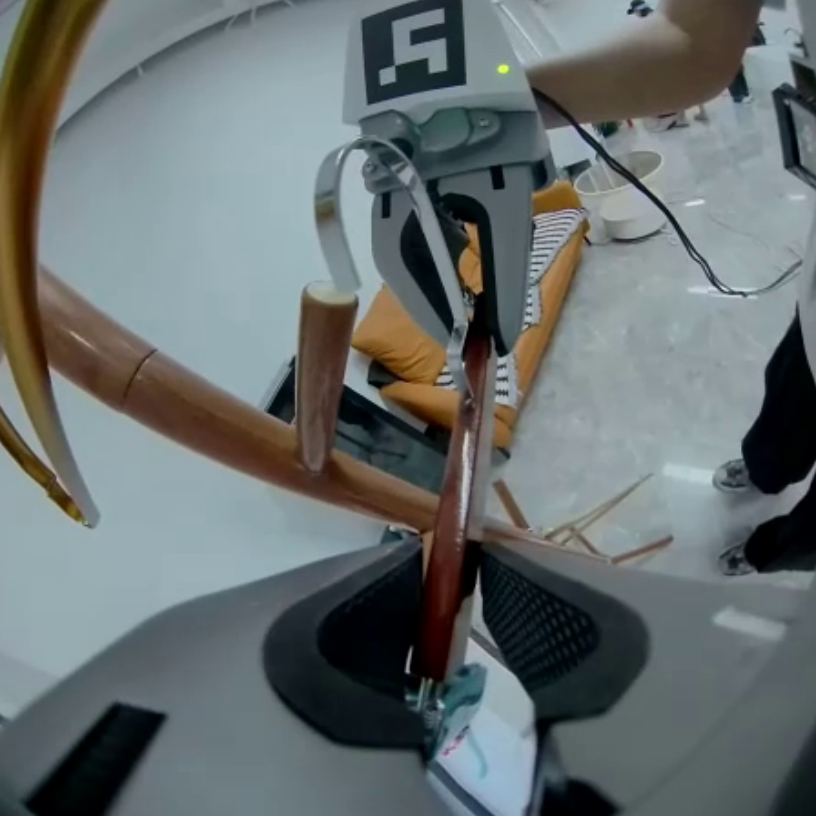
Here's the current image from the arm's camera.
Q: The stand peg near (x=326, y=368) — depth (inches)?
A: Its depth is about 3.3 in.
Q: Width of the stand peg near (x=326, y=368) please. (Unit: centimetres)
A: Approximately 1.6 cm.
